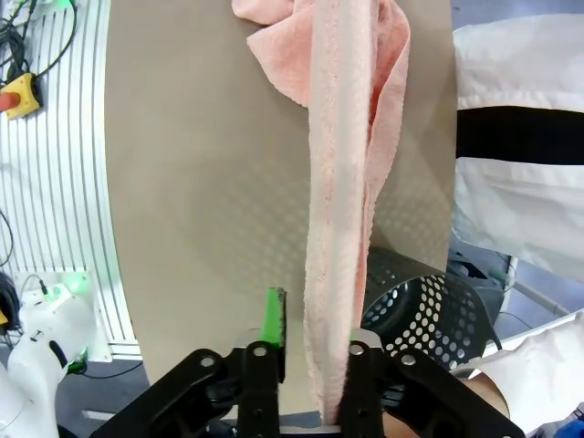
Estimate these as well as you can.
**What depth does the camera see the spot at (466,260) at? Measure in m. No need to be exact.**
I'd say 1.58 m.

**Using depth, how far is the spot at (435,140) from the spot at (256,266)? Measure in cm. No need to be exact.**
I'd say 38 cm.

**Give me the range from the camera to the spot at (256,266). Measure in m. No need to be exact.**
It's 0.53 m away.

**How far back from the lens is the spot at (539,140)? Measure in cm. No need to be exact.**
I'd estimate 36 cm.

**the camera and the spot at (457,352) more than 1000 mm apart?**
No

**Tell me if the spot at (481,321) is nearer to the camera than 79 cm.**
Yes

